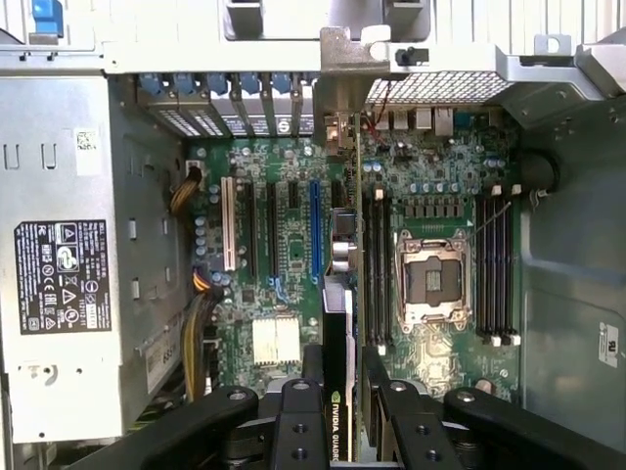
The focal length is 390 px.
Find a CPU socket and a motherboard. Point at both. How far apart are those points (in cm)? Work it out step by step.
CPU socket: pixel (433, 273), depth ≈ 37.9 cm
Motherboard: pixel (270, 191), depth ≈ 36.0 cm
Difference across the image ≈ 17.6 cm
Depth difference = 37.9 - 36.0 = 1.9 cm
Straight-line distance = √(difference across the image² + depth difference²) = √(17.6² + 1.9²) = 17.7 cm
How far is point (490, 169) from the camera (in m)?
0.379
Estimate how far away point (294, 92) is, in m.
0.256
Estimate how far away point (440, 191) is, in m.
0.369
